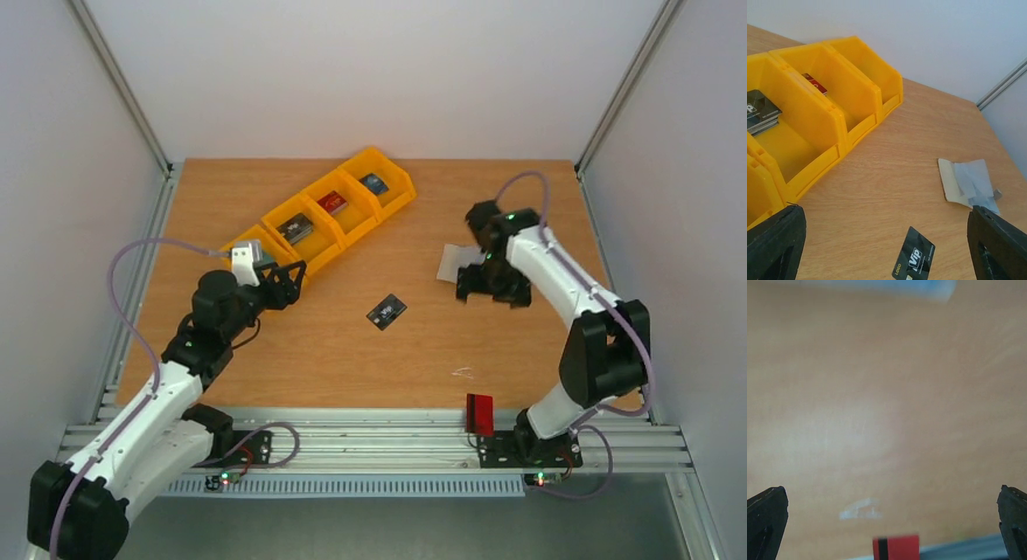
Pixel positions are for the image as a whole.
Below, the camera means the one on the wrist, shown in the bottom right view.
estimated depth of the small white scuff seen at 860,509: 0.24 m
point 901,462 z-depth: 0.22 m
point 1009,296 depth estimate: 0.16 m
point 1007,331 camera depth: 0.17 m
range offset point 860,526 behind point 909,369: 0.07 m
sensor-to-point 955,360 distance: 0.18 m
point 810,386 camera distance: 0.18 m
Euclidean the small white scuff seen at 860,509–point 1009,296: 0.23 m
